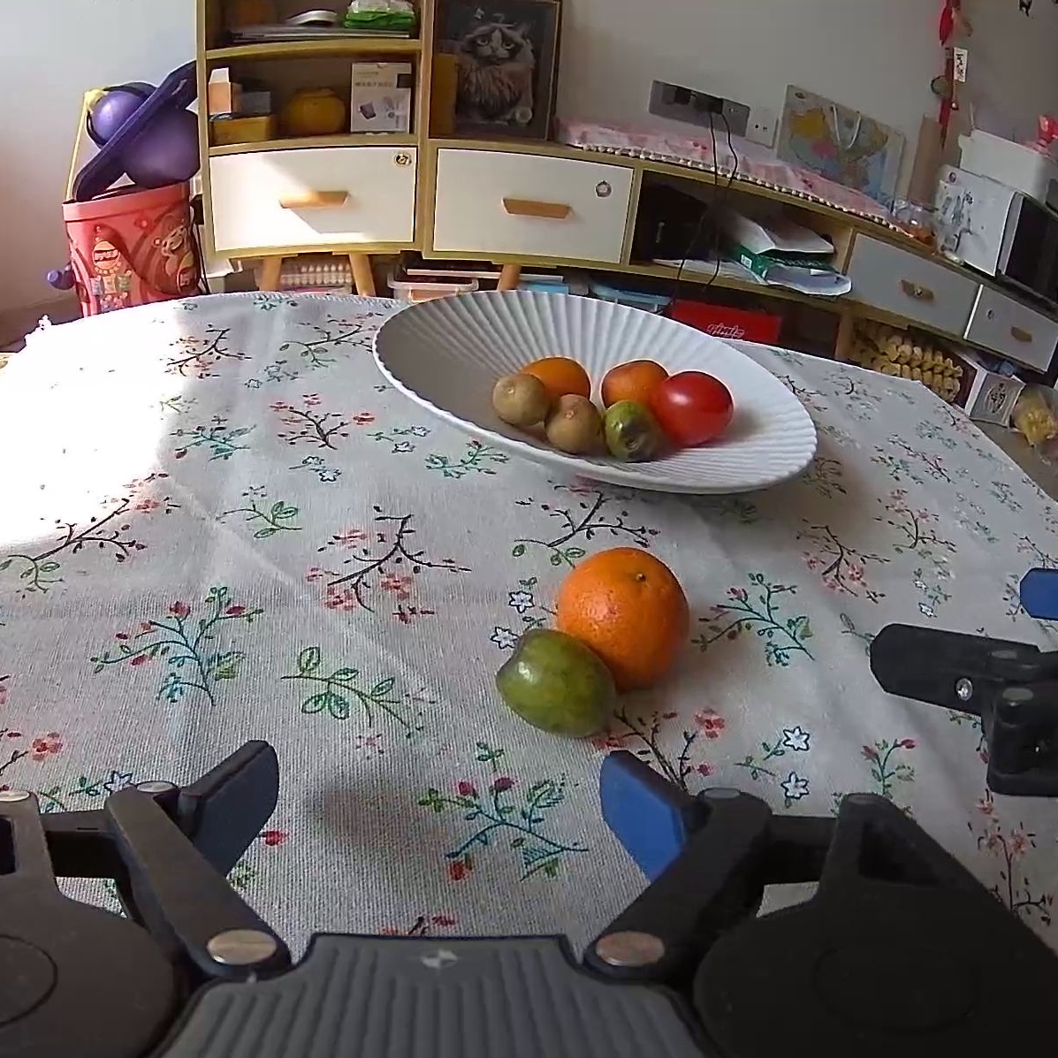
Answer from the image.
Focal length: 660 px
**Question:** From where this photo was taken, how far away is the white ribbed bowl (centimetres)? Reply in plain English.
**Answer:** It's 31.3 centimeters away.

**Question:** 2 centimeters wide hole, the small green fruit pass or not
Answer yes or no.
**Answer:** no

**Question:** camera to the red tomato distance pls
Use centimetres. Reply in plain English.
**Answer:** It's about 27.2 centimeters away.

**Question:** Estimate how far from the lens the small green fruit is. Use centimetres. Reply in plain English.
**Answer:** The small green fruit sits about 17.1 centimeters away.

